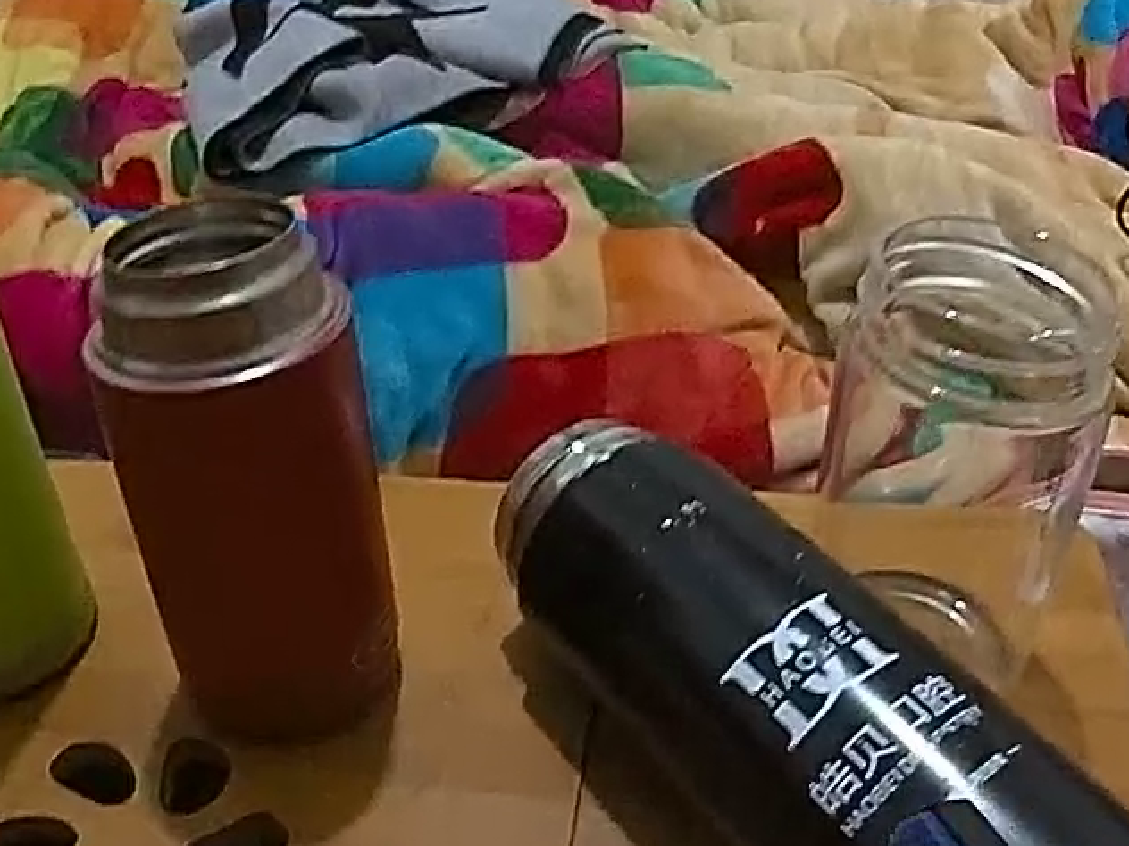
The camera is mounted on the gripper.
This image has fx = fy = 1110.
The red-brown flask at (243, 463) would vanish from the frame earliest under a pan in which direction, right or left?
right
Reading the picture as a north-up map, is the black flask at (867, 729) further south than the red-brown flask at (243, 463)?
yes
With y measured upward from the image's bottom edge, is the y of the red-brown flask at (243, 463) greater than the y of the black flask at (867, 729)?
yes
If the image were rotated 180 degrees in its own plane, which side of the red-brown flask at (243, 463) would the black flask at (867, 729) be on, left or right?
left
Sliding the black flask at (867, 729) straight sideways out of the frame, which way is the shorter trip, right or left?
right
